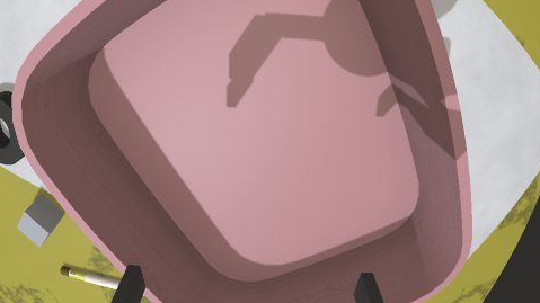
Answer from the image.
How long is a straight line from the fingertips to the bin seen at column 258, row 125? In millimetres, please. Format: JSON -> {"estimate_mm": 123}
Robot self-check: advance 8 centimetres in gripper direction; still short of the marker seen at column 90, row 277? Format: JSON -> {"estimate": true}
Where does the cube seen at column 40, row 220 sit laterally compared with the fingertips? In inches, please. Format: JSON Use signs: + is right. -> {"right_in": -8.1}
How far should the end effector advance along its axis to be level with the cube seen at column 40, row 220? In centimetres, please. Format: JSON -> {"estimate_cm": 10.1}
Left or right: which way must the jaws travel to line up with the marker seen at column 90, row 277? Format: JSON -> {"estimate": "left"}
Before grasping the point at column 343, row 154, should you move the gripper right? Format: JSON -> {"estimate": true}
